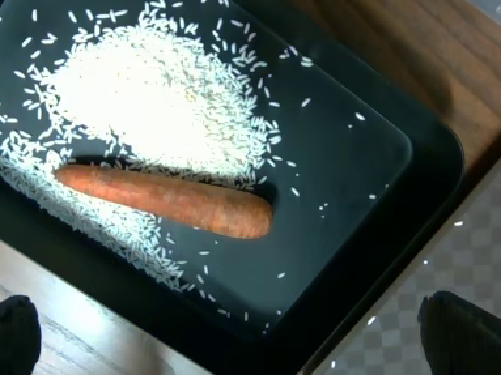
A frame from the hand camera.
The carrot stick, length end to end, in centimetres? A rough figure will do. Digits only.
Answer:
13
